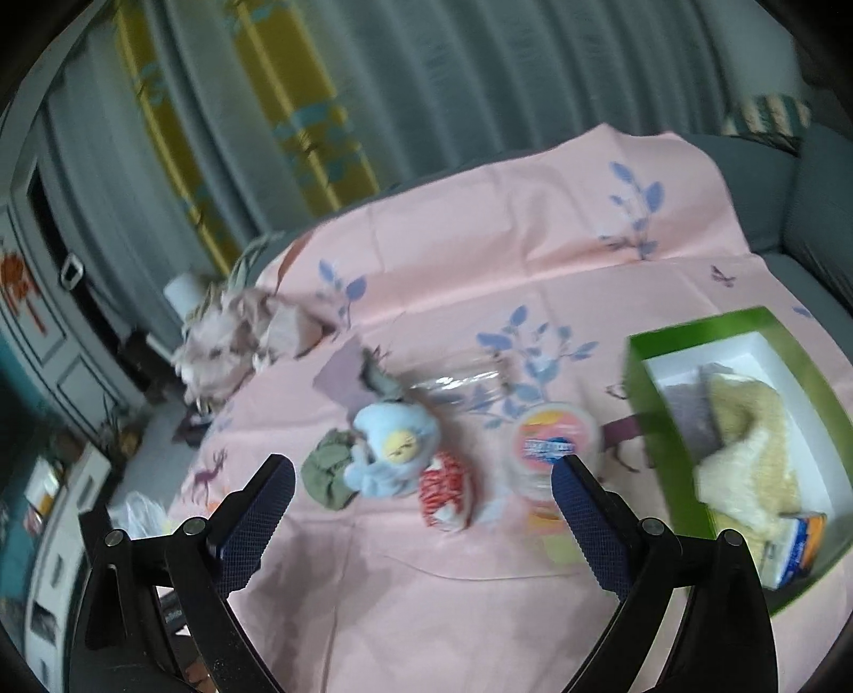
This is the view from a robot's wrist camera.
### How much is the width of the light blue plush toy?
7 centimeters

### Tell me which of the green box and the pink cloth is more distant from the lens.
the pink cloth

